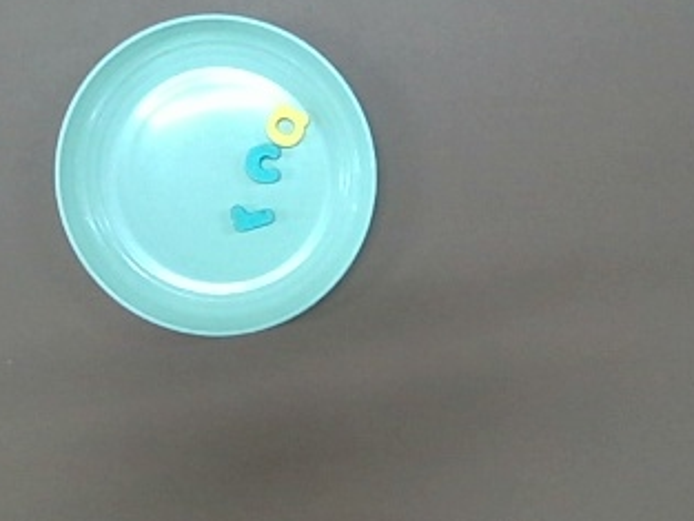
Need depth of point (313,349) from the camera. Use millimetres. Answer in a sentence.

It's roughly 569 millimeters from the lens.

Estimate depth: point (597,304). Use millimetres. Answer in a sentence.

It's 576 millimeters away.

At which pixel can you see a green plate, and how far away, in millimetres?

(123,240), 542 millimeters

